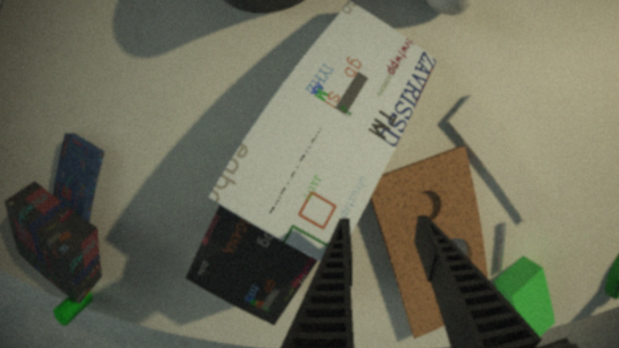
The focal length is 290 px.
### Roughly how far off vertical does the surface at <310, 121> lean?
71 deg

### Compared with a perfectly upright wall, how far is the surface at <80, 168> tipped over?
90 deg

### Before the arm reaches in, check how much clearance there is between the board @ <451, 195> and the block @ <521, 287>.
11 mm

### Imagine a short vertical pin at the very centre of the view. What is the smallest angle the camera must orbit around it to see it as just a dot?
7 deg

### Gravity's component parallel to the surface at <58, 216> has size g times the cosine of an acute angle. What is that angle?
17 deg

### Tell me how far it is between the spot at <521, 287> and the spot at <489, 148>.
138 mm

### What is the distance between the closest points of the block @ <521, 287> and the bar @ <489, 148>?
40 mm

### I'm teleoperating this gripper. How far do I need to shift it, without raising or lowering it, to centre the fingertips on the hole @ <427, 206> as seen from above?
57 mm

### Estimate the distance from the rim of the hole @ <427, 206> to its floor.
4 mm

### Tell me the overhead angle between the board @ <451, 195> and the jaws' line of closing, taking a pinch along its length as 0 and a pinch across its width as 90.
72 deg

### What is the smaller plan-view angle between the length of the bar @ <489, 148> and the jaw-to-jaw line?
45 deg

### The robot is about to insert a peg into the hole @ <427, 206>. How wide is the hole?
27 mm

